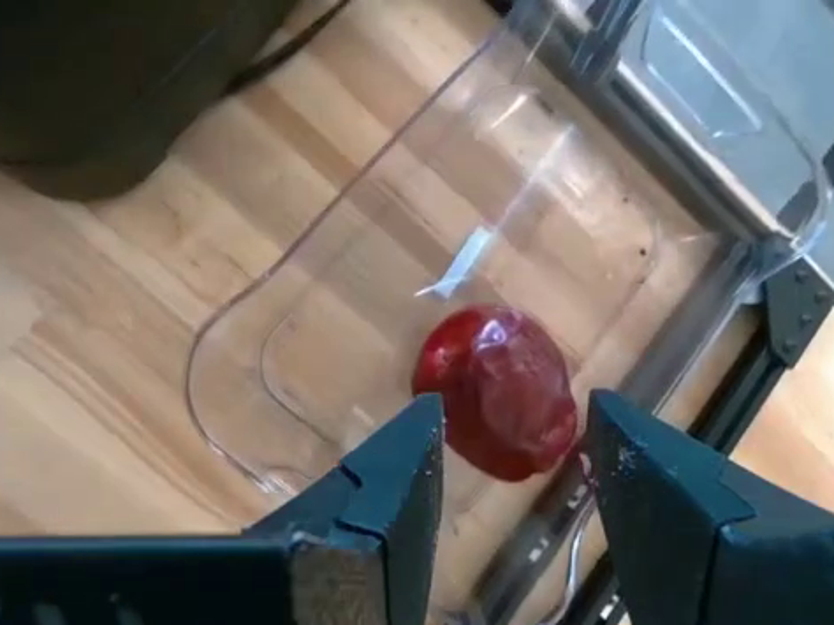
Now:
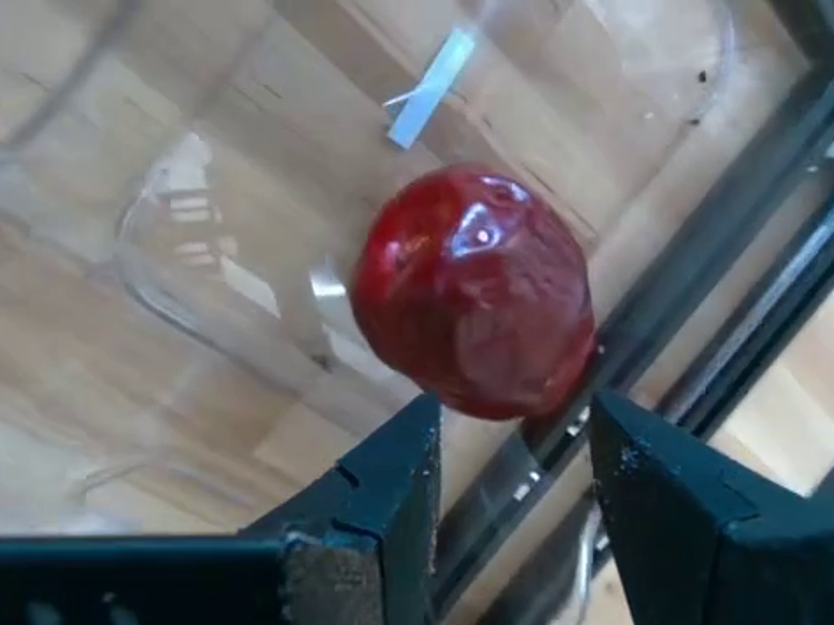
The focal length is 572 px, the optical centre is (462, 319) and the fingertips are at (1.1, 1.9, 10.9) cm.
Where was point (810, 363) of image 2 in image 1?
[769, 462]
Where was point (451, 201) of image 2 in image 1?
[476, 319]
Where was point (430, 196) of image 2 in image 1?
[463, 318]
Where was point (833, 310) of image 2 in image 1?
[775, 418]
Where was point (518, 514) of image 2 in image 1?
[535, 573]
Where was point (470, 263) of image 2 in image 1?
[487, 352]
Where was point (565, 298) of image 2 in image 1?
[549, 379]
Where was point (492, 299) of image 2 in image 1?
[502, 373]
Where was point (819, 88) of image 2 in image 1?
[724, 255]
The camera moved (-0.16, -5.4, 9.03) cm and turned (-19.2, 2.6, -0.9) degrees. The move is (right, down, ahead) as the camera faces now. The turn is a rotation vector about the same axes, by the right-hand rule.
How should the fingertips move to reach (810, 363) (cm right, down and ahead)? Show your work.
In image 1: (769, 462)
Lens distortion: small
Corrected for the turn = (769, 462) rotated by (19.2, -2.6, 0.9) degrees = (728, 271)
Shift in y = 271 - 363 = -92 px
Pixels from centre = 271 - 319 = -48 px
Depth = (focal length × move down - pixels from centre × move ahead) / shift = (572 × (-5.4) - (-48) × 9.03) / (-92) = (-3088.8 - (-433.44)) / (-92) = -2655.36 / (-92) = 28.9 cm
Right of the camera = (x - centre x) × depth / focal length = (810 - 462) × 28.9 / 572 = 17.6 cm
Down from the camera = (y - centre y) × depth / focal length = (363 - 319) × 28.9 / 572 = 2.2 cm
From the fingertips = (right, down, depth) - fingertips = (17.6, 2.2, 28.9) - (1.1, 1.9, 10.9) = (16.5, 0.3, 18.0) cm
If I closed now, would that point be between the fingertips? no
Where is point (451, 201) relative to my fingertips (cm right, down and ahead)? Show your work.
In image 1: (476, 319)
Lens distortion: small
Corrected for the turn = (476, 319) rotated by (19.2, -2.6, 0.9) degrees = (451, 120)
Shift in y = 120 - 201 = -81 px
Pixels from centre = 120 - 319 = -199 px
Depth = (focal length × move down - pixels from centre × move ahead) / shift = (572 × (-5.4) - (-199) × 9.03) / (-81) = (-3088.8 - (-1796.97)) / (-81) = -1291.83 / (-81) = 15.9 cm
Right of the camera = (x - centre x) × depth / focal length = (451 - 462) × 15.9 / 572 = -0.3 cm
Down from the camera = (y - centre y) × depth / focal length = (201 - 319) × 15.9 / 572 = -3.3 cm
From the fingertips = (right, down, depth) - fingertips = (-0.3, -3.3, 15.9) - (1.1, 1.9, 10.9) = (-1.4, -5.2, 5.0) cm
If I closed now, would that point be between the fingertips? no
